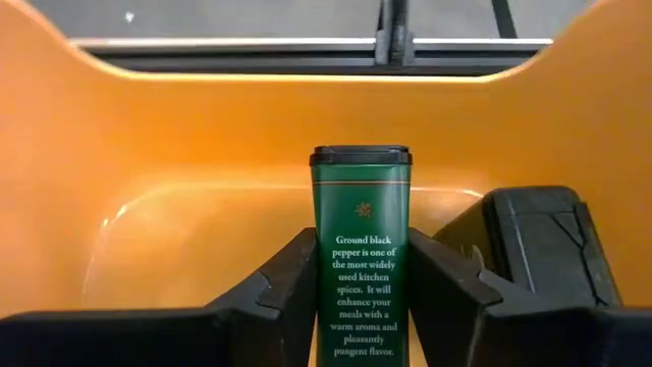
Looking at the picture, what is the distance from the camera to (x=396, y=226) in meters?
0.089

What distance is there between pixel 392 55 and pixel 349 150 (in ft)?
0.461

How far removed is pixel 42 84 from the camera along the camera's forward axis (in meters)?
0.124

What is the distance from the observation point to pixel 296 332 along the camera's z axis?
6.8 cm

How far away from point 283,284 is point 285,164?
5.17 inches

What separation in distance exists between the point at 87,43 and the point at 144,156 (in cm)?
11.9

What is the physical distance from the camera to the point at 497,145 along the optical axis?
0.166 metres

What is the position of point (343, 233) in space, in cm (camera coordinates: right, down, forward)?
(0.3, 1.3, 8.9)

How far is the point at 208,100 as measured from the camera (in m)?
0.152

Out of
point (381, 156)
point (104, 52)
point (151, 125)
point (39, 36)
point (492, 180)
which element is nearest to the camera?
point (381, 156)

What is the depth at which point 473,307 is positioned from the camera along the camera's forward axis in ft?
0.199

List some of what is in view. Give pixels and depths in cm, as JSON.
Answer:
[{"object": "green black-pepper tin", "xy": [361, 254], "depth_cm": 8.9}]

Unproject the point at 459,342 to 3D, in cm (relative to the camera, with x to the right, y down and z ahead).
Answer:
(2.6, 3.2, 6.6)

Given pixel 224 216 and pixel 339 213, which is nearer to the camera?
pixel 339 213

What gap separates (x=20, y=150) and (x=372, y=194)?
0.474 ft

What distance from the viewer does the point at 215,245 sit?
187 millimetres

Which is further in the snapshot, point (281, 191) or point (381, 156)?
point (281, 191)

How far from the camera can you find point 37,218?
147mm
